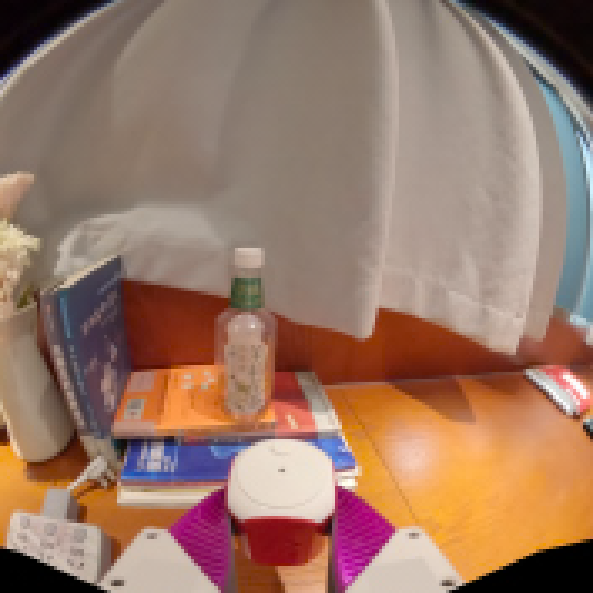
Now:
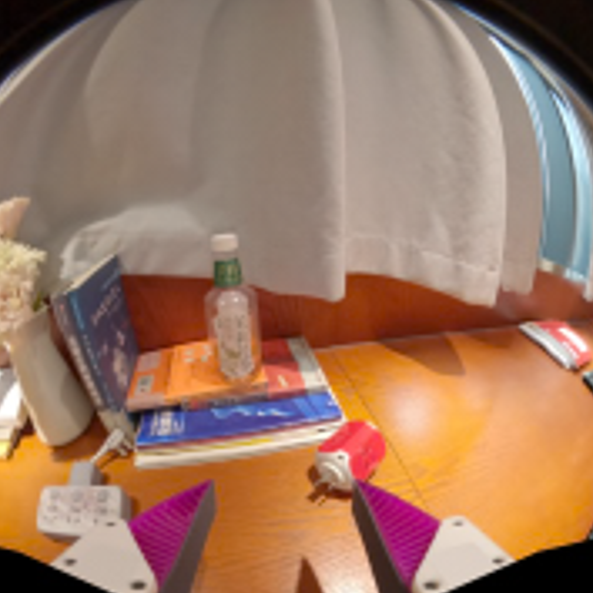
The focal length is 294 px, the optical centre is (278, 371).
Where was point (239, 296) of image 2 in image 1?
[256, 322]
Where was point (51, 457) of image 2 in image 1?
[25, 473]
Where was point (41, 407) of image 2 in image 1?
[18, 417]
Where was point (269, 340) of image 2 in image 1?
[278, 372]
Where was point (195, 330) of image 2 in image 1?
[198, 353]
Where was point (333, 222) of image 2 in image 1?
[373, 250]
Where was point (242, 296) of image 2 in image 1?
[260, 322]
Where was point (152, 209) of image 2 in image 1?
[165, 210]
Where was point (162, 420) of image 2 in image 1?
[152, 452]
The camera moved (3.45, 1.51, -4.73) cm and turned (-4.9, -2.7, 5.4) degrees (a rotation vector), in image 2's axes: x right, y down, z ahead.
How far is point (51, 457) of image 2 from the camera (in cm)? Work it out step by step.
Same point in image 1: (25, 473)
Lens distortion: too large to triangulate
Estimated depth ≈ 35.1 cm
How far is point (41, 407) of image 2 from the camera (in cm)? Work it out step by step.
Same point in image 1: (18, 417)
Lens distortion: too large to triangulate
Estimated depth ≈ 33.5 cm
